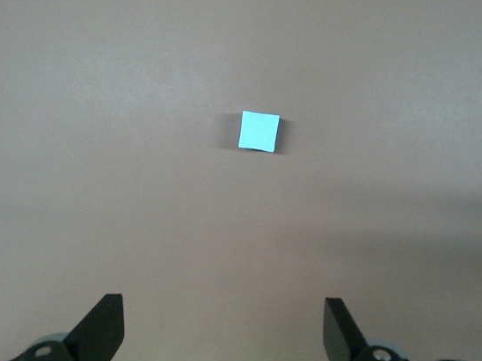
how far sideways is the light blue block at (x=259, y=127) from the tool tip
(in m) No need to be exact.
right 0.03 meters
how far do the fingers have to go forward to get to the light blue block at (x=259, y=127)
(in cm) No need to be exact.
41 centimeters
